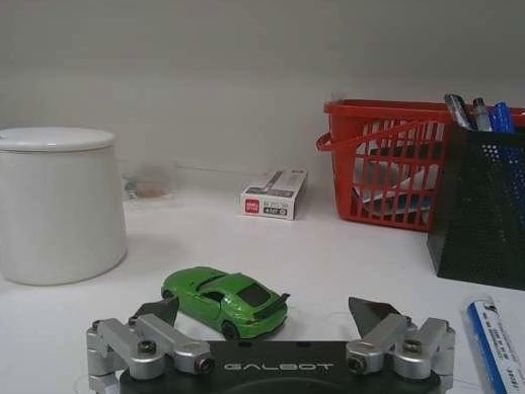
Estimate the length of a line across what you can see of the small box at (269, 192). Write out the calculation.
True size ≈ 6.1 cm
Endpoints: (244, 190), (299, 195)
Size in pixels = sqrt((299 - 244)^2 + (195 - 190)^2) = 55 px
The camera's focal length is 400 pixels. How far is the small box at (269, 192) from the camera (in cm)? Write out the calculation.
Depth = focal length * true size / size in pixels = 400 * 6.1 / 55 = 44.4 cm
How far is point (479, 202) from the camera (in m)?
0.273
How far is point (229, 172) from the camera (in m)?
0.615
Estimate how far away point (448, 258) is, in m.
0.290
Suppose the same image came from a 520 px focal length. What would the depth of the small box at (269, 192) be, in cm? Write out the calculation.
Depth = focal length * true size / size in pixels = 520 * 6.1 / 55 = 57.7 cm
